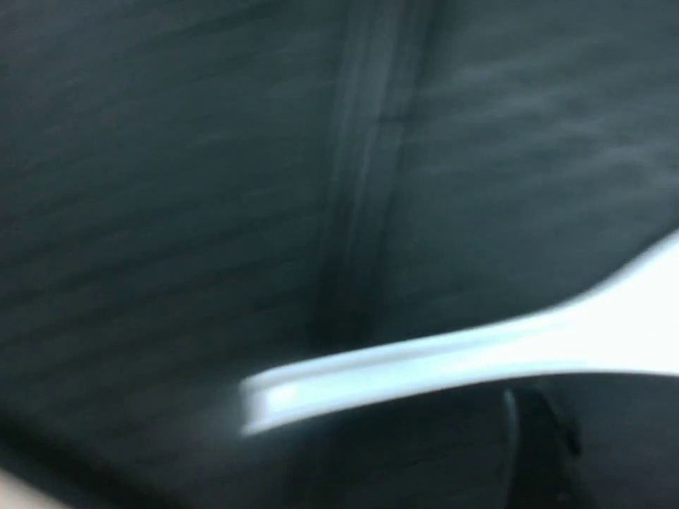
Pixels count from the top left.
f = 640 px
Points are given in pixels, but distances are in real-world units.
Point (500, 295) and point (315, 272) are 2in apart.
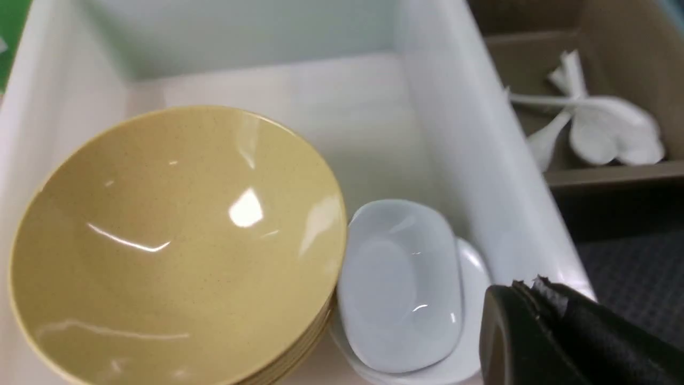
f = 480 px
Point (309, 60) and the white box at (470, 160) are 11in apart.
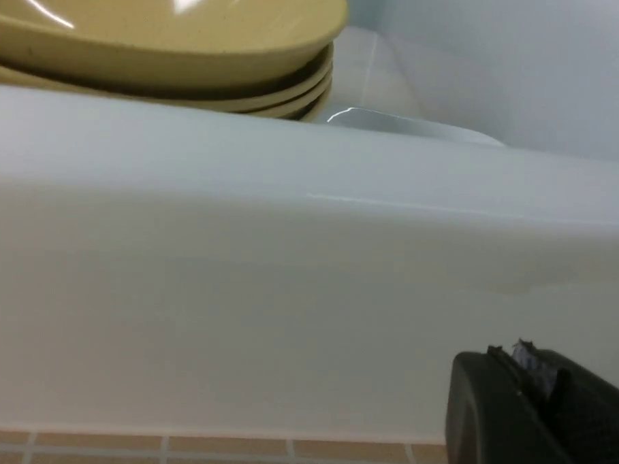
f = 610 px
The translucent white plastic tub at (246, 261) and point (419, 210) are 2in apart.
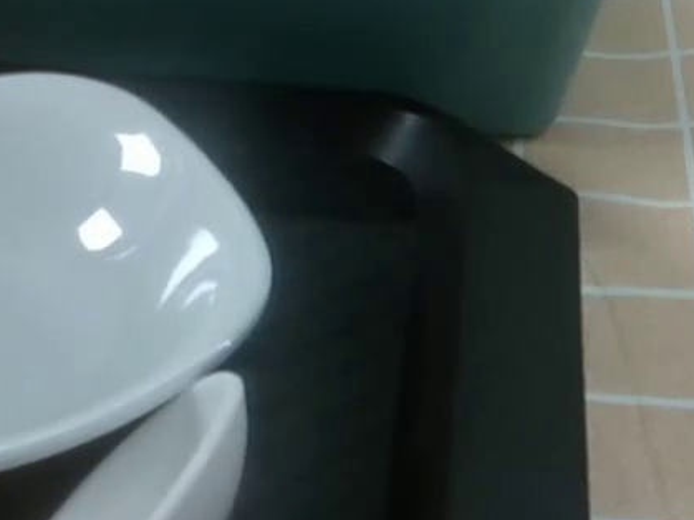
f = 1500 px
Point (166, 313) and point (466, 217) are 3in apart.
